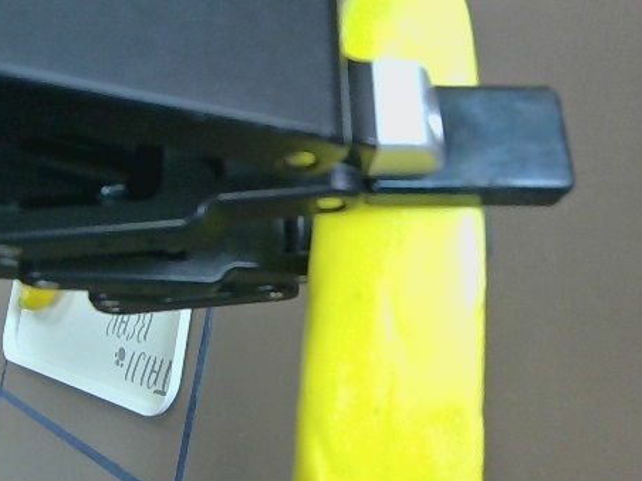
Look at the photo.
Question: Tell me how far into the scene the surface at 53,148 sits, measured from the camera. Give it in inches. Digits only.
Answer: 3.8

Question: Work out how far the surface at 53,148 is from the surface at 324,407. Give it in inches. Digits only.
Answer: 2.3

Question: Figure out the depth difference between the surface at 226,407 and the closer surface at 601,170
Give it in inches. Digits only.
Answer: 6.8

